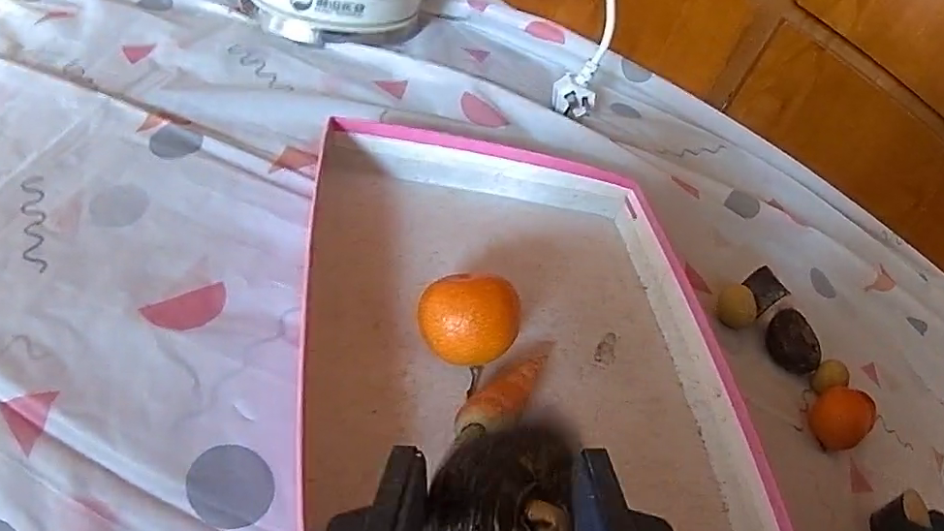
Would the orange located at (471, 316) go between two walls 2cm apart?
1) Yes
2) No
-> 2
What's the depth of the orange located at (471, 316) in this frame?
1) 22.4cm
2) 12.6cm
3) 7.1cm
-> 1
